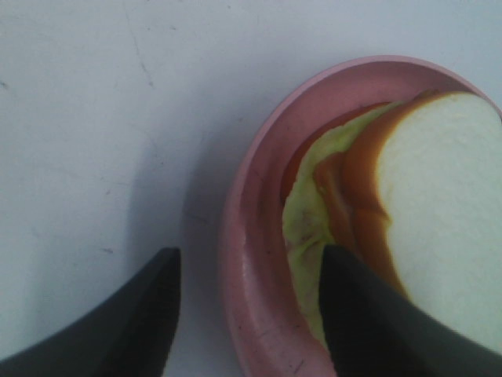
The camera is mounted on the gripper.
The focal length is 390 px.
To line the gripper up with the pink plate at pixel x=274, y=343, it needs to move 1.2 cm to the right.
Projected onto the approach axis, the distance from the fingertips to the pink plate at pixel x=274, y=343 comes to 4.9 cm.
